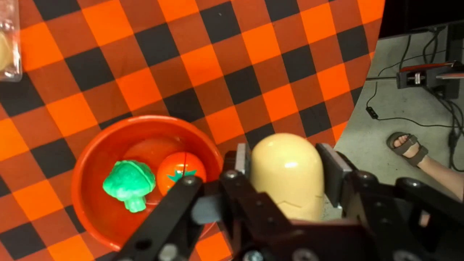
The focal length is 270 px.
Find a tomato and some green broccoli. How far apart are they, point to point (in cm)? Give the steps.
Tomato: pixel (182, 164), depth ≈ 30.5 cm
Green broccoli: pixel (129, 183), depth ≈ 29.1 cm
Difference across the image ≈ 5.9 cm
Depth difference = 30.5 − 29.1 = 1.4 cm
Total distance = √(difference across the image² + depth difference²) = √(5.9² + 1.4²) = 6.1 cm
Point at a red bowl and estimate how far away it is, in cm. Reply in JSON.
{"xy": [142, 139], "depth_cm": 32.6}
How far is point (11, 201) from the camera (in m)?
0.316
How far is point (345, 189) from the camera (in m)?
0.135
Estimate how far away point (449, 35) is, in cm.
123.6
